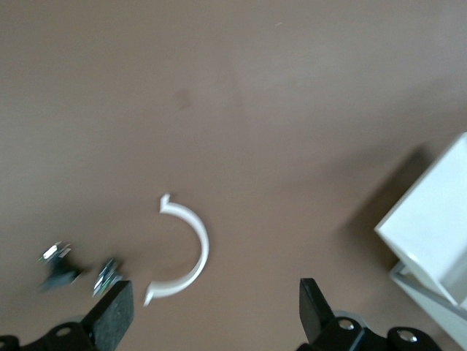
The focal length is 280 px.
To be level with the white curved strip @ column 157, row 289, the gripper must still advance 13.1 in.
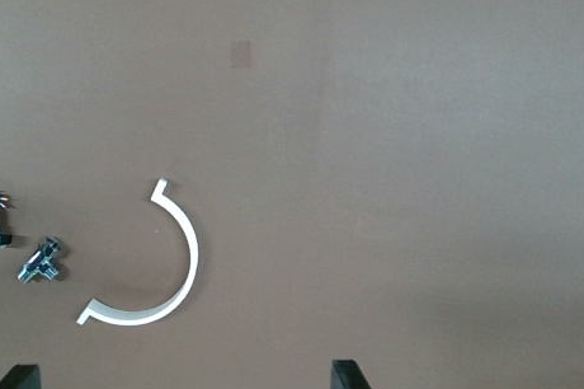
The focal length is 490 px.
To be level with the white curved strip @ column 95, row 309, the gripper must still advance 16.0 in.
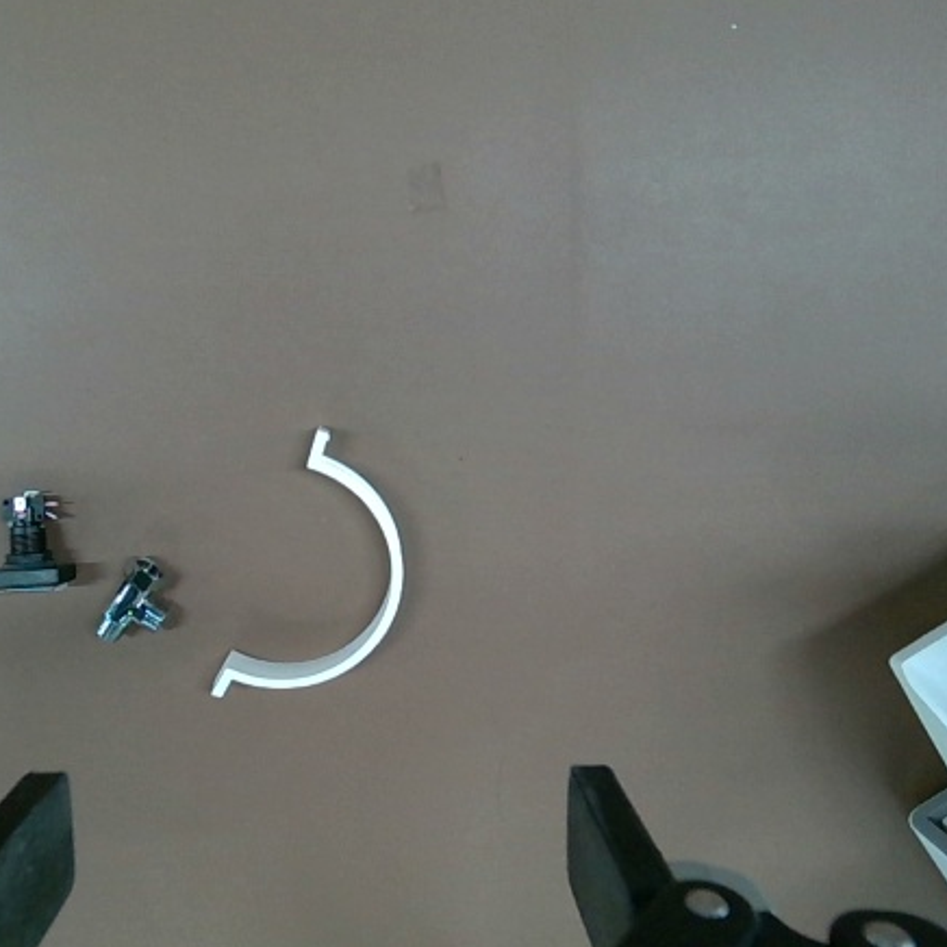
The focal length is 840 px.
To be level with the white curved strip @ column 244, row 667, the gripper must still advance 15.8 in.
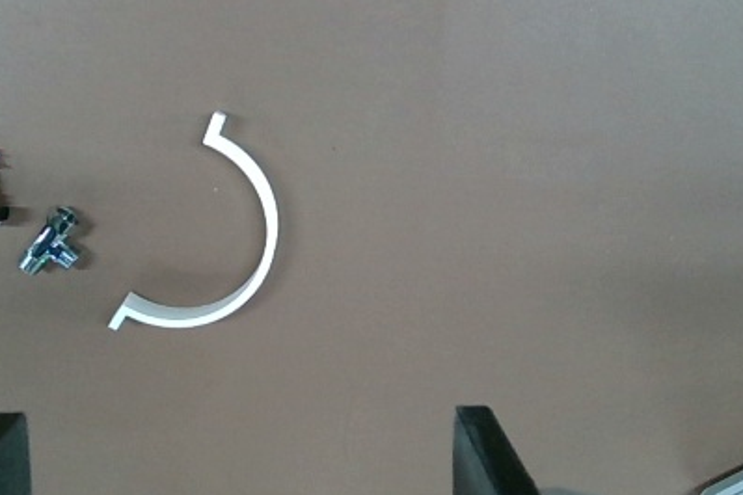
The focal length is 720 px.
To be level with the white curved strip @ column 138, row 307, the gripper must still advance 16.3 in.
